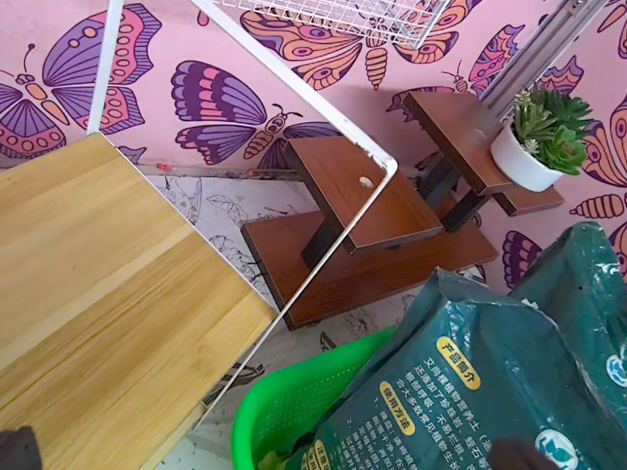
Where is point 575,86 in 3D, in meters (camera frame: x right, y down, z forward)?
(0.397, -0.217, 0.762)

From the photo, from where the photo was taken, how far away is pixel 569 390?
0.256 meters

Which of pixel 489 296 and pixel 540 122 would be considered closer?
pixel 489 296

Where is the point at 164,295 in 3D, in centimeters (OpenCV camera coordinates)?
(-10.0, 3.7, 31.0)

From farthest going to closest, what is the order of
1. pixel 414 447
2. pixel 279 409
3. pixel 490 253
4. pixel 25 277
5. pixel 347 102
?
1. pixel 490 253
2. pixel 347 102
3. pixel 279 409
4. pixel 414 447
5. pixel 25 277

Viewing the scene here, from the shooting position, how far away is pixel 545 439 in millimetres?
261

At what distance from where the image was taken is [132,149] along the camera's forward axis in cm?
62.0

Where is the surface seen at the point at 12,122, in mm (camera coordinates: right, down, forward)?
(-358, -126, 523)

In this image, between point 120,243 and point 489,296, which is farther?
point 120,243

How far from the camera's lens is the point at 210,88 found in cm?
60.0

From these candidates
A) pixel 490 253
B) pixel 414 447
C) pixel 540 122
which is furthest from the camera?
pixel 490 253

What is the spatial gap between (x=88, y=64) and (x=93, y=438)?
1.328 ft

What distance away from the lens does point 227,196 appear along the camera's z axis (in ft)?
2.248

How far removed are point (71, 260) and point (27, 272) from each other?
0.026 m

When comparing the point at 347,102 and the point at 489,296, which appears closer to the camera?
the point at 489,296

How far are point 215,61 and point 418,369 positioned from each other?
43.1 cm

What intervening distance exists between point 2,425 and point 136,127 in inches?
17.13

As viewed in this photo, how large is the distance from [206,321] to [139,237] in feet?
0.241

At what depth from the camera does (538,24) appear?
2.499ft

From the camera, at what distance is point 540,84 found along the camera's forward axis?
2.636ft

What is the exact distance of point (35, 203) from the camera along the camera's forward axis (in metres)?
0.302

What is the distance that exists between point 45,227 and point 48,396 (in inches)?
4.05

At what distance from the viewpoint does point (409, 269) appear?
2.485ft
